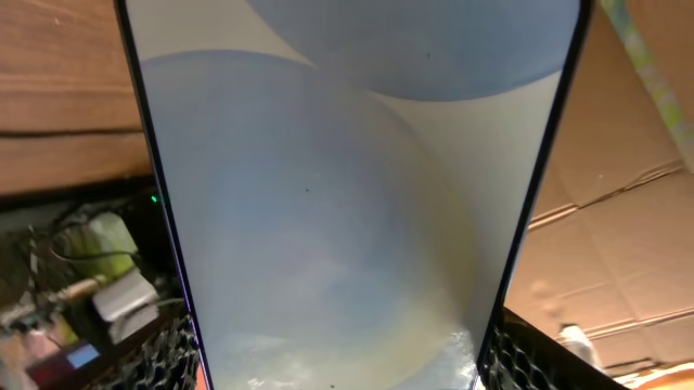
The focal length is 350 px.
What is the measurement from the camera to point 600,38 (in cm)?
74.6

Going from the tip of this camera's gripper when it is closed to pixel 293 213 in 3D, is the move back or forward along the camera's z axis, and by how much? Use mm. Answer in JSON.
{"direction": "back", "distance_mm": 22}

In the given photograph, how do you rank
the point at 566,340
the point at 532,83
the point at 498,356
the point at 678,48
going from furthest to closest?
the point at 566,340, the point at 678,48, the point at 498,356, the point at 532,83

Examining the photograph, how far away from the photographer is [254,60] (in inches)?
2.42

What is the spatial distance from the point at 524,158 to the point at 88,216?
554 mm

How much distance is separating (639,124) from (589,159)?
115 mm

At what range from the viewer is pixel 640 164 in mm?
761

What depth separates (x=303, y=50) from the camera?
6.1 centimetres

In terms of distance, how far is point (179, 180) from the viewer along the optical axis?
0.07 metres

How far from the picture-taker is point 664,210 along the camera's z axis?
0.76 metres

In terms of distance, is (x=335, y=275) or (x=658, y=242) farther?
(x=658, y=242)

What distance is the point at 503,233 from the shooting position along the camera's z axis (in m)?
0.07

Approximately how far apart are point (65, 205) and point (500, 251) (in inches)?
20.66

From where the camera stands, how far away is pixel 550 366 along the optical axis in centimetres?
6.4

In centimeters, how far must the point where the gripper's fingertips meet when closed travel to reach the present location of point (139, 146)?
40.5

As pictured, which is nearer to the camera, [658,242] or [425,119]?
[425,119]

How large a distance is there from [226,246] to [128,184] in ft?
1.62

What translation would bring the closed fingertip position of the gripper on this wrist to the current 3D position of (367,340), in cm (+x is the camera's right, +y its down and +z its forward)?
(0.6, 0.2, -0.8)

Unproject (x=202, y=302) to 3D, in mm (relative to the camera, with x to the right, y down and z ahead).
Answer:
(-34, 25, 82)

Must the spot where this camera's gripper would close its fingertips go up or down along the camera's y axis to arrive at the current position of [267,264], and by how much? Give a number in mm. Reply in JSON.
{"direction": "up", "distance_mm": 18}

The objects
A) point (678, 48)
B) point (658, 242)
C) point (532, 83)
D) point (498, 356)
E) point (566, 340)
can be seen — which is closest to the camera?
point (532, 83)

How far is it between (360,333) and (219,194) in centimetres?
4.7

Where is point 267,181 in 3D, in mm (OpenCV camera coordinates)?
(-16, -3, 71)

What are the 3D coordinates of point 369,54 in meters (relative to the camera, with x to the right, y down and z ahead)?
(0.004, -0.024, 0.061)

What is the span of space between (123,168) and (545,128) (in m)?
0.50

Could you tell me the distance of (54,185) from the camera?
39.0cm

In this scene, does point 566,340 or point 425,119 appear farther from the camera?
point 566,340
